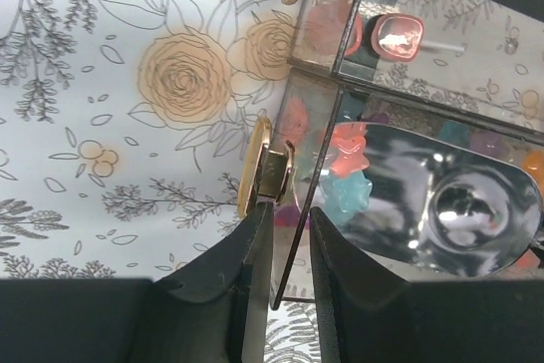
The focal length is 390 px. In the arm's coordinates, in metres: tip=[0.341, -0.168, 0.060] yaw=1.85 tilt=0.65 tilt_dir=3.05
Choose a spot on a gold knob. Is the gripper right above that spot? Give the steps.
Gold knob: at (266, 173)
Going straight down, the gripper lands at: (266, 180)
Error right in the picture: about -0.008 m
Error up in the picture: about 0.016 m
Picture right, in the arm's axes = (cos(yaw), sin(yaw)) = (cos(1.85), sin(1.85)) = (-0.276, 0.961)
Picture up, in the arm's axes = (-sin(yaw), cos(yaw)) = (-0.961, -0.276)
Move = error right * picture right + error up * picture up = -0.008 * (-0.276, 0.961) + 0.016 * (-0.961, -0.276) = (-0.013, -0.012) m
Target = tip + move = (0.341, -0.168) + (-0.013, -0.012) = (0.328, -0.180) m
Length of the move = sqrt((-0.013)^2 + (-0.012)^2) = 0.018 m
Lined up (within 0.02 m)? 0.018 < 0.02, so yes
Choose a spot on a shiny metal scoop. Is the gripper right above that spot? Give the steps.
Shiny metal scoop: at (452, 210)
Going straight down, the gripper lands at: (266, 180)
Error right in the picture: about 0.089 m
Error up in the picture: about -0.016 m
Picture right, in the arm's axes = (cos(yaw), sin(yaw)) = (cos(1.85), sin(1.85)) = (-0.276, 0.961)
Picture up, in the arm's axes = (-sin(yaw), cos(yaw)) = (-0.961, -0.276)
Move = error right * picture right + error up * picture up = 0.089 * (-0.276, 0.961) + (-0.016) * (-0.961, -0.276) = (-0.009, 0.090) m
Target = tip + move = (0.341, -0.168) + (-0.009, 0.090) = (0.332, -0.078) m
Length of the move = sqrt((-0.009)^2 + 0.090^2) = 0.090 m
Lined up (within 0.02 m)? 0.090 >= 0.02, so no
